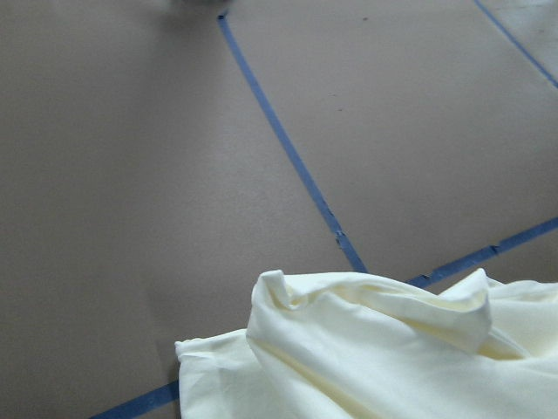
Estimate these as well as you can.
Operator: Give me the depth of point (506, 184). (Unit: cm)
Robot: 40.0 centimetres
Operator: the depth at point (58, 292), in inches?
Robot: 10.1 inches
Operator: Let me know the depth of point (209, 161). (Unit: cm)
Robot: 33.8 centimetres
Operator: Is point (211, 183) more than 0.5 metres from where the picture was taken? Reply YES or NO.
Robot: NO
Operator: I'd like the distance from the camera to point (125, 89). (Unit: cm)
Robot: 36.1 centimetres
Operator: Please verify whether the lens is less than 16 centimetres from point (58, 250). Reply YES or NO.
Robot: NO
